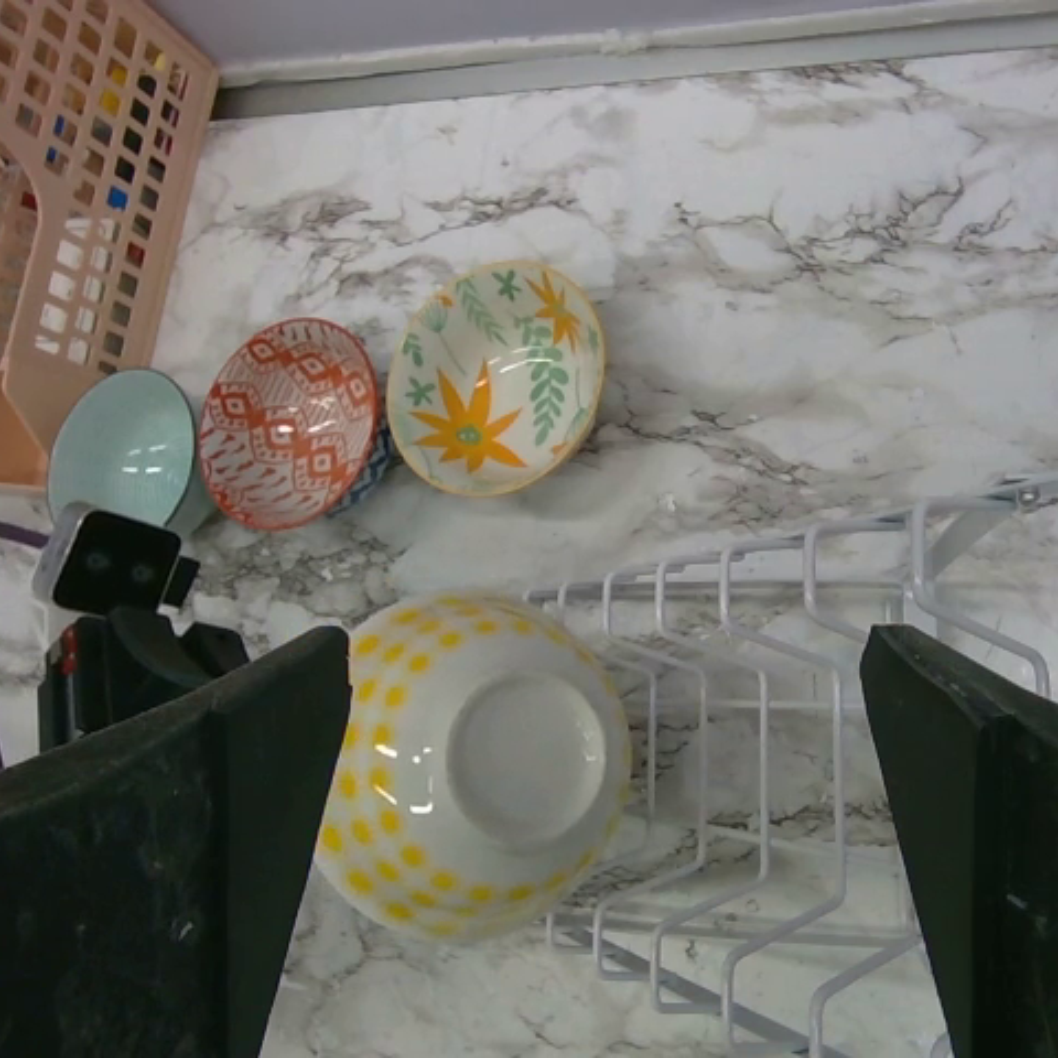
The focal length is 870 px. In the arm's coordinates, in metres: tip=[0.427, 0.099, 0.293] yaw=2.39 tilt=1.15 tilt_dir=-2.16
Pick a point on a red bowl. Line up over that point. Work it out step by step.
Red bowl: pixel (292, 413)
Where the gripper would land: (819, 703)
Error right in the image ≈ -0.293 m
Error up in the image ≈ 0.172 m
Image right, in the arm's axes = (cos(yaw), sin(yaw)) = (cos(2.39), sin(2.39)) = (-0.731, 0.683)
Image up, in the arm's axes = (-sin(yaw), cos(yaw)) = (-0.683, -0.731)
Move = error right * image right + error up * image up = -0.293 * (-0.731, 0.683) + 0.172 * (-0.683, -0.731) = (0.097, -0.326) m
Goal = tip + move = (0.427, 0.099) + (0.097, -0.326) = (0.524, -0.227) m
Length of the move = sqrt(0.097^2 + (-0.326)^2) = 0.340 m
Lined up before moving (within 0.02 m)? 0.340 >= 0.02, so no
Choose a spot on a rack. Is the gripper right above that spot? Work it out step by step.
Rack: pixel (732, 644)
Where the gripper would land: (819, 703)
Error right in the image ≈ -0.041 m
Error up in the image ≈ 0.029 m
Image right, in the arm's axes = (cos(yaw), sin(yaw)) = (cos(2.39), sin(2.39)) = (-0.731, 0.683)
Image up, in the arm's axes = (-sin(yaw), cos(yaw)) = (-0.683, -0.731)
Move = error right * image right + error up * image up = -0.041 * (-0.731, 0.683) + 0.029 * (-0.683, -0.731) = (0.010, -0.049) m
Goal = tip + move = (0.427, 0.099) + (0.010, -0.049) = (0.437, 0.050) m
Length of the move = sqrt(0.010^2 + (-0.049)^2) = 0.050 m
Lined up (within 0.02 m)? 0.050 >= 0.02, so no
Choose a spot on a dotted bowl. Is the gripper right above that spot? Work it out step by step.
Dotted bowl: pixel (481, 772)
Where the gripper would land: (819, 703)
Error right in the image ≈ -0.074 m
Error up in the image ≈ -0.026 m
Image right, in the arm's axes = (cos(yaw), sin(yaw)) = (cos(2.39), sin(2.39)) = (-0.731, 0.683)
Image up, in the arm's axes = (-sin(yaw), cos(yaw)) = (-0.683, -0.731)
Move = error right * image right + error up * image up = -0.074 * (-0.731, 0.683) + (-0.026) * (-0.683, -0.731) = (0.072, -0.032) m
Goal = tip + move = (0.427, 0.099) + (0.072, -0.032) = (0.499, 0.067) m
Length of the move = sqrt(0.072^2 + (-0.032)^2) = 0.079 m
Lined up (within 0.02 m)? 0.079 >= 0.02, so no
